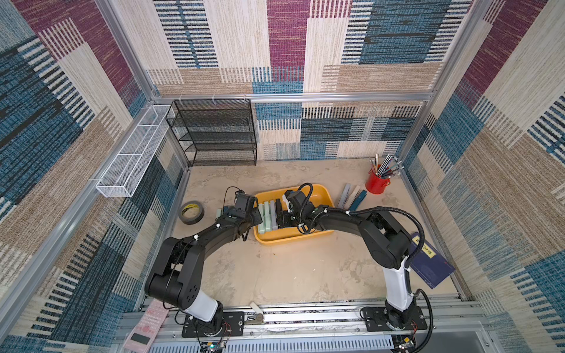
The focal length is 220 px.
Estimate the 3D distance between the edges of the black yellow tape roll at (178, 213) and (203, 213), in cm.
11.6
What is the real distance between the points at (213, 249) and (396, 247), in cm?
44.4
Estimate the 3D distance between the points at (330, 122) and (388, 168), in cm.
34.7
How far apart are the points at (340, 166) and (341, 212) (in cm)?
60.1
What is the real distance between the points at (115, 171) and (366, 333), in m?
0.965
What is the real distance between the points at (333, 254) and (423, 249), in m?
0.359
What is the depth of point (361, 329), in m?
0.748
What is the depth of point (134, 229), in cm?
83.6
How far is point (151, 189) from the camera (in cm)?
95.2
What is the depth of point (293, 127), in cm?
111.0
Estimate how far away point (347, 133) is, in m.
1.141
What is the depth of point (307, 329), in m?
0.742
